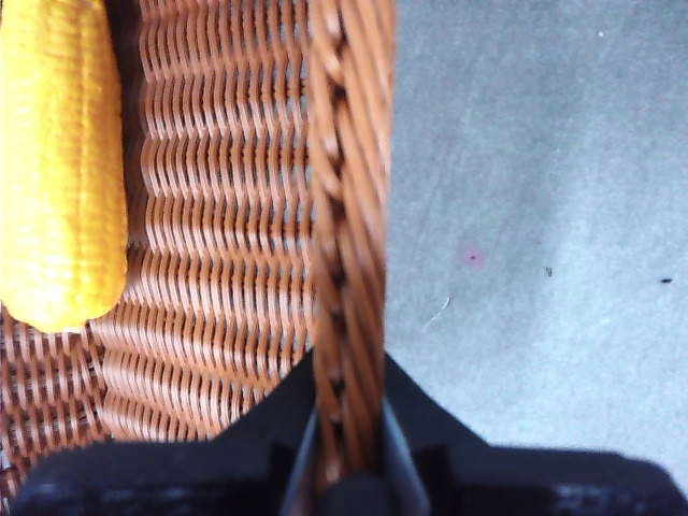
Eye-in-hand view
In this image, the depth of the basket @ (348, 192) is roughly 9 centimeters.
The basket @ (348, 192) and the surface at (399, 153) are 17 centimeters apart.
The depth of the surface at (26, 405) is 22 centimeters.
Judging by eye, the surface at (559, 44) is 23 centimeters from the camera.
In this photo, of the surface at (589, 415) and the yellow corn cob @ (56, 162), the one closer to the camera is the yellow corn cob @ (56, 162).
The additional distance from the camera to the surface at (399, 153), beyond the surface at (273, 202), is 8 centimeters.
From the viewpoint of this photo, the surface at (509, 112) is 24 centimeters away.
The depth of the surface at (403, 358) is 27 centimeters.
